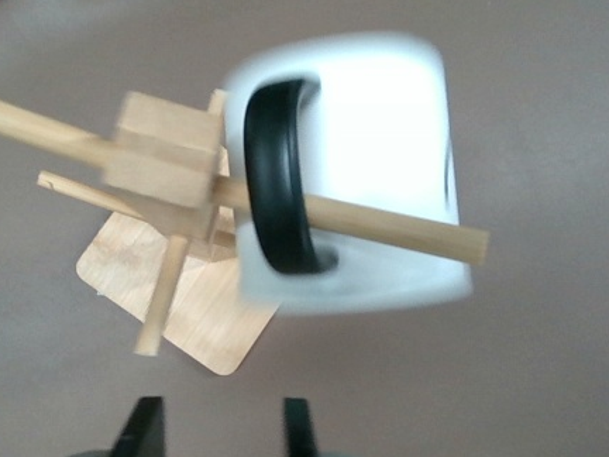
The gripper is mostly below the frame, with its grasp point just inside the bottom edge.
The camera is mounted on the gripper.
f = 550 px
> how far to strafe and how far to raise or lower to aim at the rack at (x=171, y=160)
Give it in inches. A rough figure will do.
left 0 inches; up 3 inches
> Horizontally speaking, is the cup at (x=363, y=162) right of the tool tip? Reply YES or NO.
YES
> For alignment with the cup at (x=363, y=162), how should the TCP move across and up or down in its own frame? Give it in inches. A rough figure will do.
right 2 inches; up 3 inches
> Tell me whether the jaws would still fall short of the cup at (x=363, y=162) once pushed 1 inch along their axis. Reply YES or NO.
NO
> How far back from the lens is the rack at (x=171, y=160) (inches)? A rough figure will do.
5 inches
